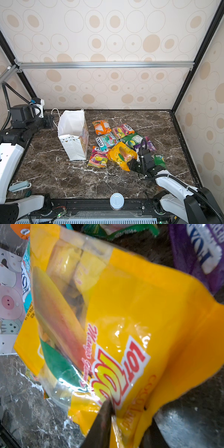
Could you estimate how far the spot at (220, 260) is from the camera? Reply in plain English.
Maybe 6.4 cm.
Give me the range from the camera to the big yellow packet at (139, 311). Reply in plain English.
The depth is 5.6 cm.
Which is closer: the spot at (205, 238), the spot at (82, 411)? Reply in plain English.
The spot at (205, 238) is the nearer one.
